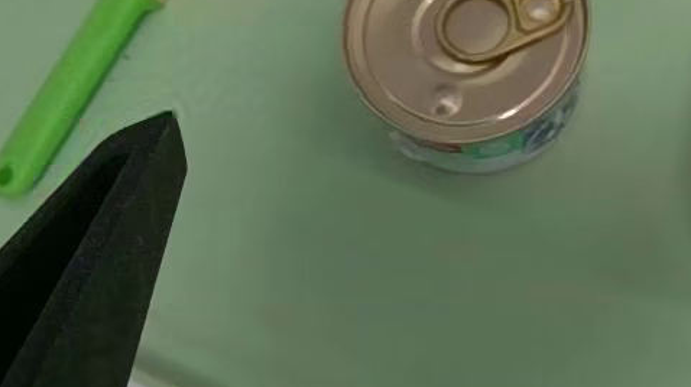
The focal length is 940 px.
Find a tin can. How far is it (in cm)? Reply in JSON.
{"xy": [466, 5], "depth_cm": 25.1}
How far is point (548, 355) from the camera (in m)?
0.25
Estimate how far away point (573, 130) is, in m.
0.27
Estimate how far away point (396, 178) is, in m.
0.28
